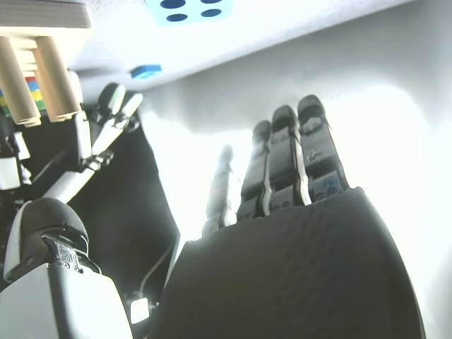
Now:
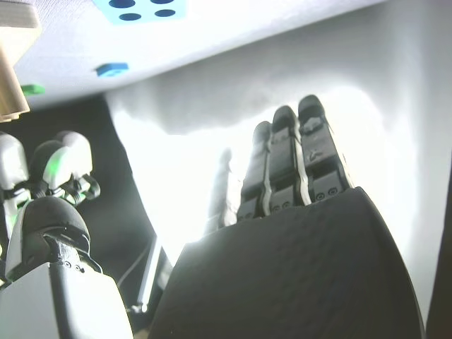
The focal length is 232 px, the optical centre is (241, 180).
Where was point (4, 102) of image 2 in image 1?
[58, 102]
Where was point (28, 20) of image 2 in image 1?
[82, 20]
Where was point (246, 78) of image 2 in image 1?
[277, 78]
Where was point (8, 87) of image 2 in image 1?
[62, 87]
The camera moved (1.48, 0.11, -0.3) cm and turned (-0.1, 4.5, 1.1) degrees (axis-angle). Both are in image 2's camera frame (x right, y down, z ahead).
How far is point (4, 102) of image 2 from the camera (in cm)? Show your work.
In image 1: (58, 102)
Lens distortion: too large to triangulate
Estimated depth ≈ 10.8 cm
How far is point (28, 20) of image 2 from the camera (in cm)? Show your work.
In image 1: (82, 20)
Lens distortion: too large to triangulate
Estimated depth ≈ 10.3 cm
